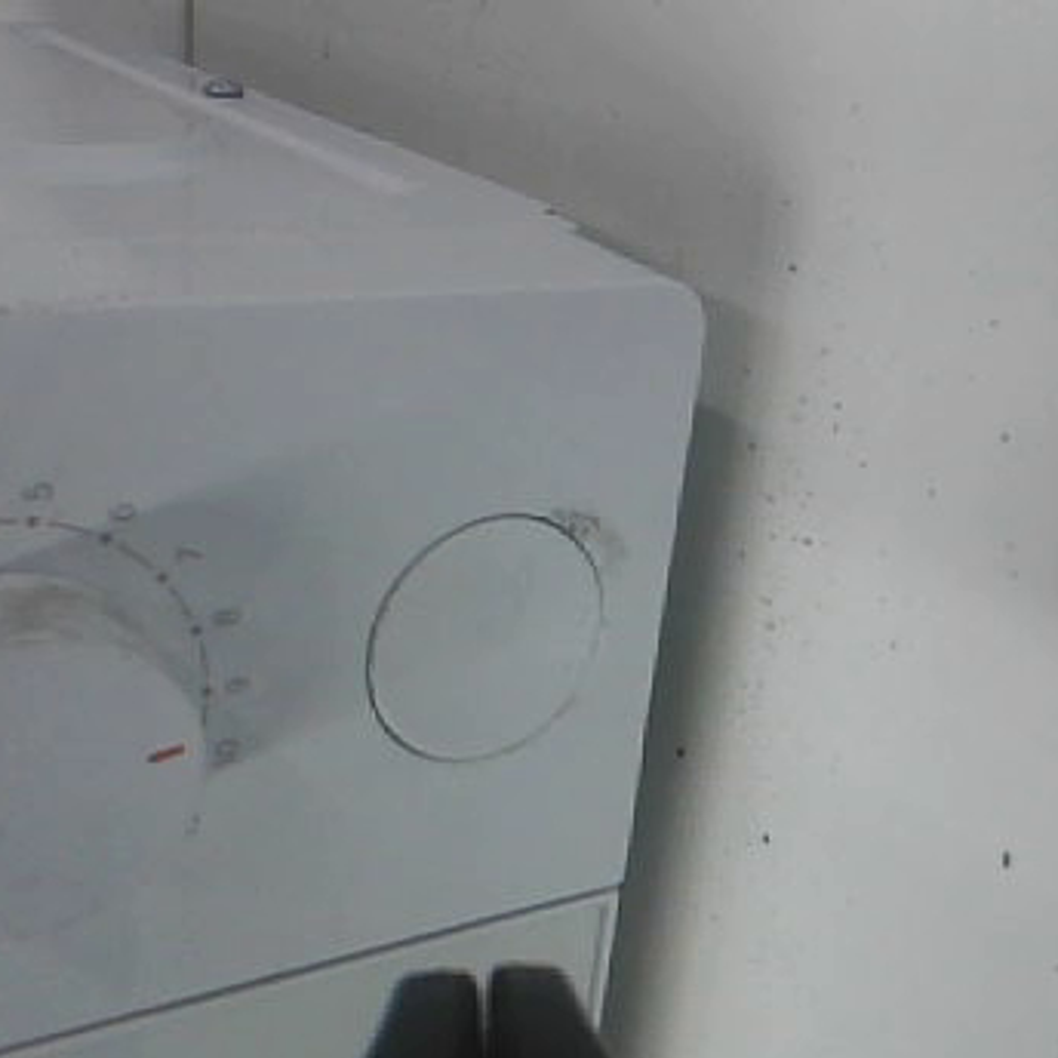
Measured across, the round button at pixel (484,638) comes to 0.03 metres.
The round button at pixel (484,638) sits 0.20 metres from the camera.
